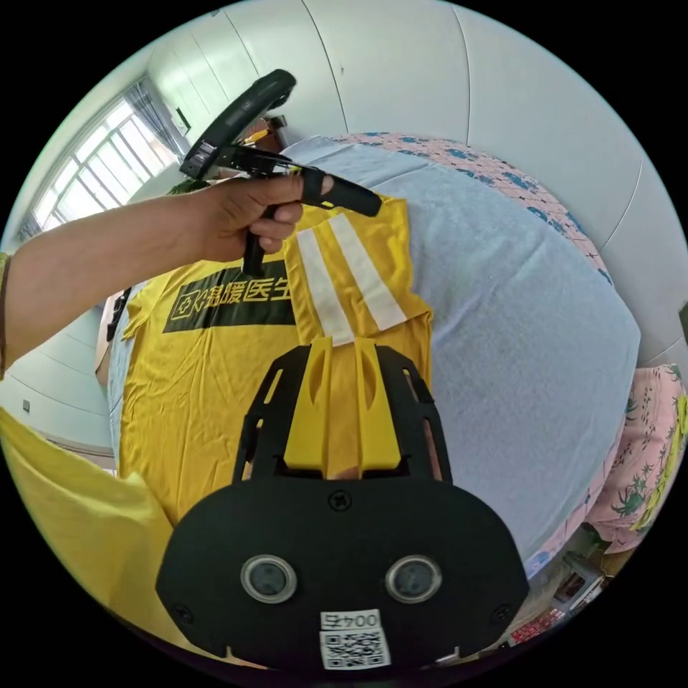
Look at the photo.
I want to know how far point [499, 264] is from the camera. 21.4 cm from the camera.
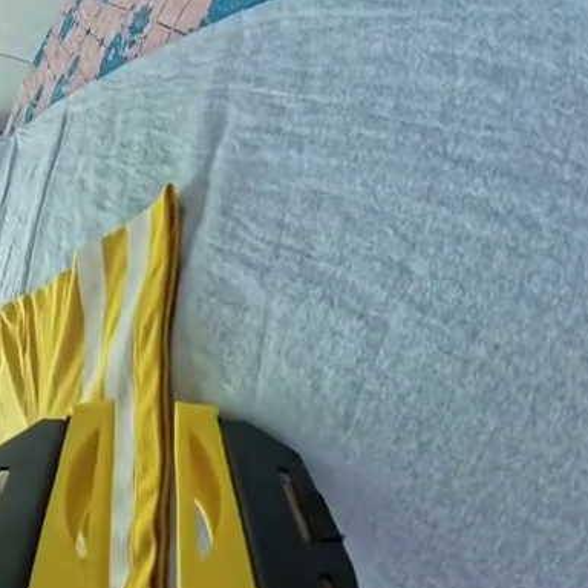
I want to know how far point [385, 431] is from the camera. 12.9 cm from the camera.
